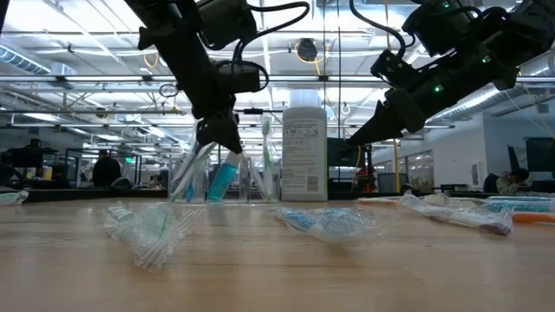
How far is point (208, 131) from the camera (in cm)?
36.1
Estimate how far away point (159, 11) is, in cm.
36.7
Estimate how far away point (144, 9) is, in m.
0.36
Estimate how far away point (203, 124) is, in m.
0.37
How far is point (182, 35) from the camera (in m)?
0.35
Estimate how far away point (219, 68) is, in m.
0.42
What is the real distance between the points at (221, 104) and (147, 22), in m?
0.15
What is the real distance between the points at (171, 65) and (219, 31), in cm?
7.8
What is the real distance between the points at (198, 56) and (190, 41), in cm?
2.1
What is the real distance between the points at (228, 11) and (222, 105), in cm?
12.8
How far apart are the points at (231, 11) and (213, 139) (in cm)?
16.5
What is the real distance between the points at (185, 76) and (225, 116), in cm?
8.3
